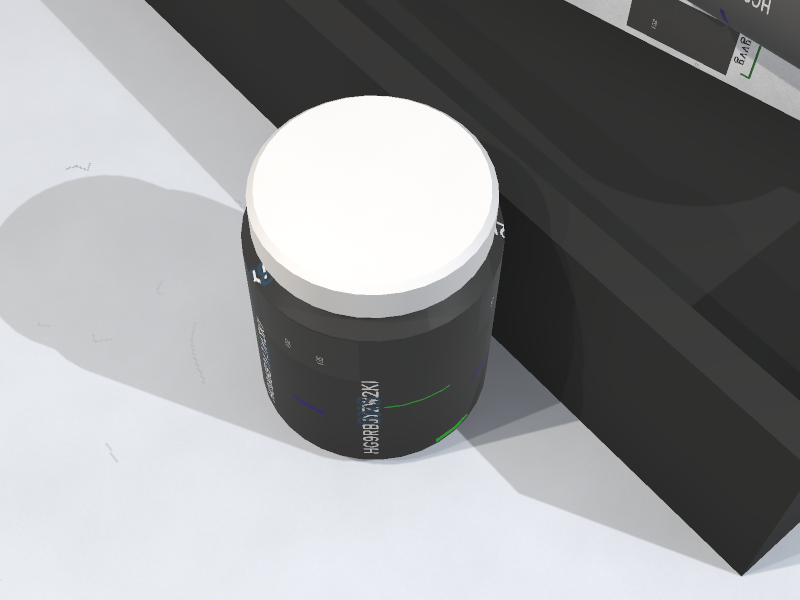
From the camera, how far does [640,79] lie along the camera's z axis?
48.6cm

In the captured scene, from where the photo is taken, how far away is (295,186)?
13.08 inches

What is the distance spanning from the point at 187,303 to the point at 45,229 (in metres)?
0.063

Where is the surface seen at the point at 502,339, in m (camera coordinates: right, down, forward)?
(0.035, 0.013, 0.418)

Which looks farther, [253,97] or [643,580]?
[253,97]

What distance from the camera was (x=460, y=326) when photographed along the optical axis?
13.39 inches

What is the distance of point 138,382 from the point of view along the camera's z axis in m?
0.411

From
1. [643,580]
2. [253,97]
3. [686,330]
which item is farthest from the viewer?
[253,97]

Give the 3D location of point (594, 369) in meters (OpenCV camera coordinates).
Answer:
(0.060, 0.021, 0.377)

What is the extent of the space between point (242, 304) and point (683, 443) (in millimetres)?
160

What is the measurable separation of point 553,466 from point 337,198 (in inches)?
4.87

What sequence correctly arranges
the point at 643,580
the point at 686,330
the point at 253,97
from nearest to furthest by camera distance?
the point at 686,330, the point at 643,580, the point at 253,97

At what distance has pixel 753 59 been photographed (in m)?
0.467

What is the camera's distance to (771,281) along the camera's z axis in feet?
1.420

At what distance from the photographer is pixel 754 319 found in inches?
16.70

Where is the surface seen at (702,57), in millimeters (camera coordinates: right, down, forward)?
(119, -96, 483)

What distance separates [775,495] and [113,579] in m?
0.197

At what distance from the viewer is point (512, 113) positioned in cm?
47.5

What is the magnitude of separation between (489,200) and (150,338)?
0.148 meters

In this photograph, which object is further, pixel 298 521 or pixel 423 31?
pixel 423 31

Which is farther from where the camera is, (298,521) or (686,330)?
(298,521)

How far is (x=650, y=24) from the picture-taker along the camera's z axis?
488mm

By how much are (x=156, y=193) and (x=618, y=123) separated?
0.178 meters
